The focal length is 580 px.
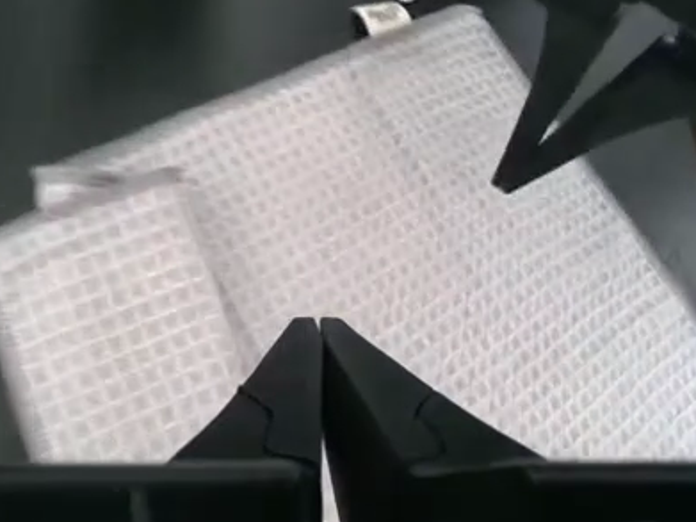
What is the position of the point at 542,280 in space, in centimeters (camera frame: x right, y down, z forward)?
(8.8, 0.9, 27.9)

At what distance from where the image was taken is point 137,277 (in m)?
0.213

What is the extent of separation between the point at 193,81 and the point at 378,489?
0.218 metres

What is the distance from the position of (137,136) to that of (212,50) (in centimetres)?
5.6

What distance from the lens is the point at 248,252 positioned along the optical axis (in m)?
0.232

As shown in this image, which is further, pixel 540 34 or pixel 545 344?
pixel 540 34

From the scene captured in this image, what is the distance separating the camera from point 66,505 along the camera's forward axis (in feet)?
0.109

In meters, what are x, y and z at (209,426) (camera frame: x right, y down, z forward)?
(-0.016, 0.019, 0.065)

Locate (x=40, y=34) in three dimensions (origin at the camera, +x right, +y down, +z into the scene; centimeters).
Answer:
(-13.1, -9.6, 22.7)

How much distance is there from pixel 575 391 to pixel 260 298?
145mm

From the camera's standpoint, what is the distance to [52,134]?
21.7 centimetres

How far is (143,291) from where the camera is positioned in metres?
0.212

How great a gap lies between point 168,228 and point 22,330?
6.6 cm

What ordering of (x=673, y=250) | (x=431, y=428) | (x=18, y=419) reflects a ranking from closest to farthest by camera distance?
(x=431, y=428), (x=18, y=419), (x=673, y=250)

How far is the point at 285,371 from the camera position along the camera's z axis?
81 millimetres

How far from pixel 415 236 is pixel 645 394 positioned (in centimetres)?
12.7

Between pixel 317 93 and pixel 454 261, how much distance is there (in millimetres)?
99

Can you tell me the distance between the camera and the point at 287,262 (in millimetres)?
237

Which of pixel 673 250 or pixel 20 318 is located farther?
pixel 673 250

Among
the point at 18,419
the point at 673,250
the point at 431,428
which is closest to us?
the point at 431,428

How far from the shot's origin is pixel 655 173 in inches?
12.89

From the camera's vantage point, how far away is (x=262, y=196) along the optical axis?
242 millimetres
